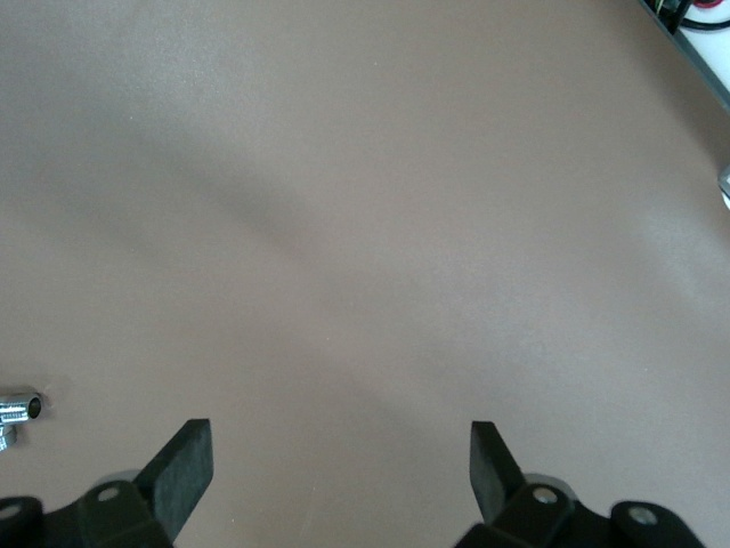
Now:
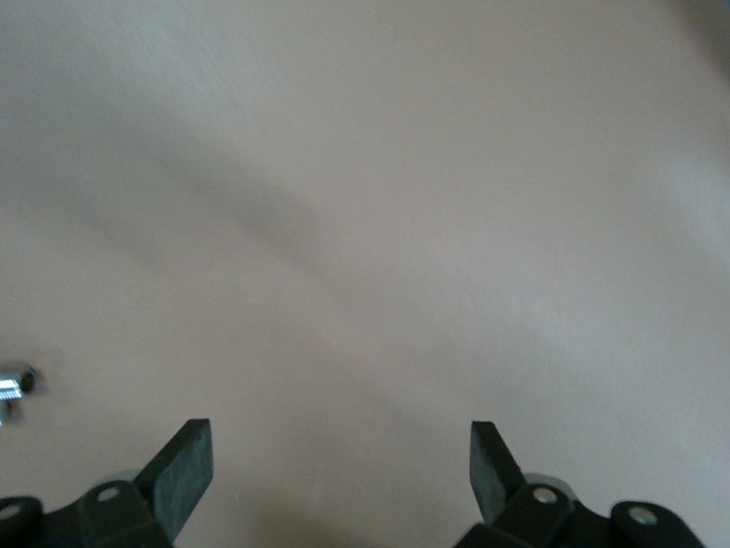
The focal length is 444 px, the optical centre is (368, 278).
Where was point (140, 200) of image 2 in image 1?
[149, 233]
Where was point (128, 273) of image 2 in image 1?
[135, 302]
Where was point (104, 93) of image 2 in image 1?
[118, 133]
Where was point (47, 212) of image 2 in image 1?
[59, 244]
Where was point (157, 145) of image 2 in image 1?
[167, 182]
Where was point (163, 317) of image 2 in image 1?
[167, 344]
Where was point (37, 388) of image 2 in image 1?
[42, 411]
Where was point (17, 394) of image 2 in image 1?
[24, 417]
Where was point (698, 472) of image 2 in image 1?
[671, 493]
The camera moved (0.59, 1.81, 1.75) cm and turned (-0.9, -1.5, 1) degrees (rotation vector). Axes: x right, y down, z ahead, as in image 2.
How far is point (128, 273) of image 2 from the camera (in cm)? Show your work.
In image 1: (135, 302)
Lens distortion: small
Without the rotation = (135, 302) rotated by (0.9, 1.5, -1) degrees = (150, 299)
Parallax in y = 299 - 273 = 26 px
Pixels from centre = 299 - 278 = 21 px
Depth = (focal length × move down - pixels from centre × move ahead) / parallax = (444 × 1.81 - 21 × 1.75) / 26 = (803.64 - 36.75) / 26 = 766.89 / 26 = 29.5 cm
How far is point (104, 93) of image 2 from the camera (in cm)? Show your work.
In image 1: (118, 133)
Lens distortion: small
Without the rotation = (118, 133) rotated by (0.9, 1.5, -1) degrees = (129, 132)
Parallax in y = 132 - 93 = 39 px
Pixels from centre = 132 - 278 = -146 px
Depth = (focal length × move down - pixels from centre × move ahead) / parallax = (444 × 1.81 - (-146) × 1.75) / 39 = (803.64 - (-255.5)) / 39 = 1059.14 / 39 = 27.2 cm
